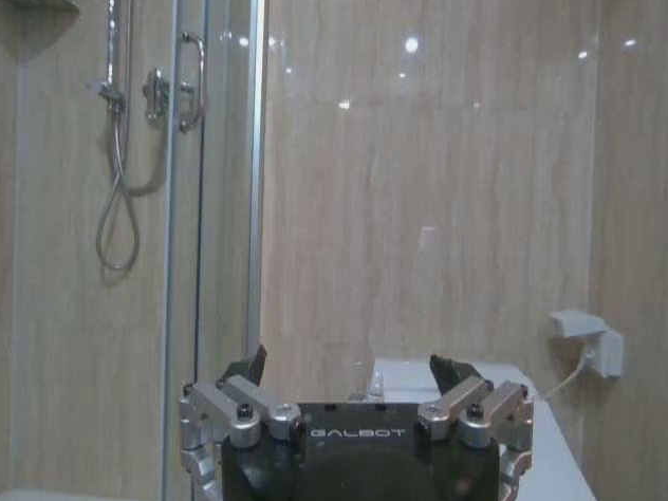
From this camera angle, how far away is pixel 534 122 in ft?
3.584

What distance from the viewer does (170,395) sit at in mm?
613

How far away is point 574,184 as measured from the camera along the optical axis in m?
1.078

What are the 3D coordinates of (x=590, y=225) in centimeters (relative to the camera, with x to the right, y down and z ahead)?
(81.2, -5.9, 106.8)

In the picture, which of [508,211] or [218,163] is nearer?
[218,163]

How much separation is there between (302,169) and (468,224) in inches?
21.79

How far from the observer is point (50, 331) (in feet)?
3.592

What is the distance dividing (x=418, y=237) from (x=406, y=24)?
1.715ft

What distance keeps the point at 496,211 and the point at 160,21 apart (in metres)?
1.179

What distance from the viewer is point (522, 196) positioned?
1090 mm

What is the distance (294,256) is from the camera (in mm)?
1101

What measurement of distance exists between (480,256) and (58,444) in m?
1.416

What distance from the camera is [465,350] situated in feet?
3.523

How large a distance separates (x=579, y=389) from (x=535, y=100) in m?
0.693

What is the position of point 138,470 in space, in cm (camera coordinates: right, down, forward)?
(-60.8, 51.4, 104.5)

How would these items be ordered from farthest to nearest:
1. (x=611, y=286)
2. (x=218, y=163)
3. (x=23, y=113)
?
1. (x=23, y=113)
2. (x=611, y=286)
3. (x=218, y=163)

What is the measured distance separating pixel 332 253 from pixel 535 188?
2.205 feet

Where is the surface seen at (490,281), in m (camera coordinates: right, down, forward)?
(0.499, 0.075, 1.081)

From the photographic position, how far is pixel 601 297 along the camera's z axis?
1.013 metres

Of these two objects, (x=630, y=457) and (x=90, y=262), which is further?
(x=90, y=262)

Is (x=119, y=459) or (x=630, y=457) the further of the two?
(x=119, y=459)

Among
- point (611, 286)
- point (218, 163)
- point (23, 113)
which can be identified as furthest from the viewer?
point (23, 113)

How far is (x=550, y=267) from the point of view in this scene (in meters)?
1.072
